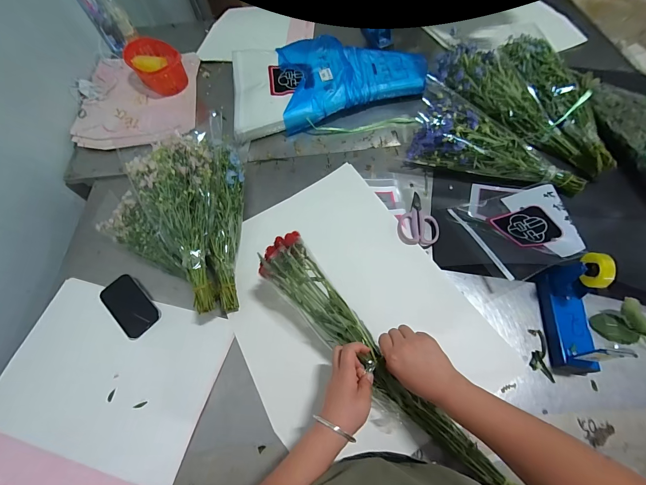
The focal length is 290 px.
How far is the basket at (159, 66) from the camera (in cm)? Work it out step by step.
Edges: (132, 39), (183, 90)
Actual size parallel to the image plane ≈ 24.0 cm
Size in the image = √((183 − 132)² + (90 − 39)²) = 72 px
Distance from the camera = focal length × actual size / size in the image = 290 × 24.0 / 72 = 96.7 cm
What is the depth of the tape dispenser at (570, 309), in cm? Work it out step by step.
Edges: (571, 259), (596, 372)
Actual size parallel to the image plane ≈ 20.5 cm
Size in the image = √((596 − 571)² + (372 − 259)²) = 116 px
Distance from the camera = focal length × actual size / size in the image = 290 × 20.5 / 116 = 51.2 cm
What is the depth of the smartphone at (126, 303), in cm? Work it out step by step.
Edges: (113, 281), (148, 329)
Actual size parallel to the image plane ≈ 13.3 cm
Size in the image = √((148 − 113)² + (329 − 281)²) = 59 px
Distance from the camera = focal length × actual size / size in the image = 290 × 13.3 / 59 = 65.4 cm
